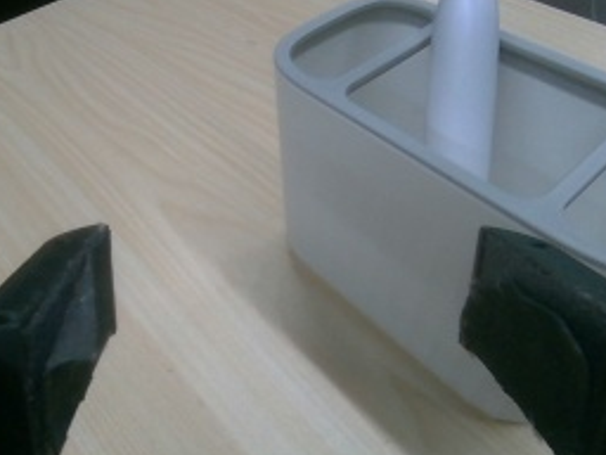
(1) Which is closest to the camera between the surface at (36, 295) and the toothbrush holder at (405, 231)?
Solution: The surface at (36, 295), I think.
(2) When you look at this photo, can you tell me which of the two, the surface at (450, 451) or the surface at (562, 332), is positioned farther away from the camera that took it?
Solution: The surface at (450, 451) is more distant.
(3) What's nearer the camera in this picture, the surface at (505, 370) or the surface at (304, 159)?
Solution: The surface at (505, 370) is nearer the lens.
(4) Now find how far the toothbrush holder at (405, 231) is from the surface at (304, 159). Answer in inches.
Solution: Close to 2.0 inches.
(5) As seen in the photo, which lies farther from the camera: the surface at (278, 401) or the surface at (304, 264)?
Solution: The surface at (304, 264) is further.
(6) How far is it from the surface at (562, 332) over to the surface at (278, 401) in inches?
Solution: That's roughly 6.4 inches.
